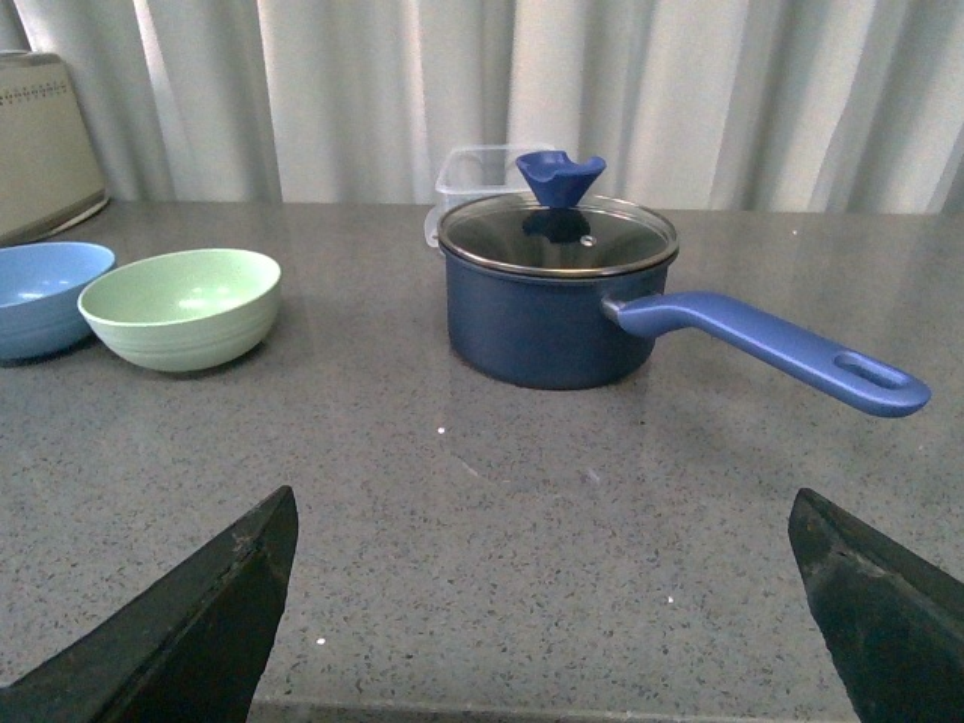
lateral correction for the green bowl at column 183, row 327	left
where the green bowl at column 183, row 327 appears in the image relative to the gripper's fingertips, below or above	above
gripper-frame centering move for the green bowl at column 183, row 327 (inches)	left 8.0; down 4.0
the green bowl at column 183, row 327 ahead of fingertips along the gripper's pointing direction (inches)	10.7
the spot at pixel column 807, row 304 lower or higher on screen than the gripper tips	higher
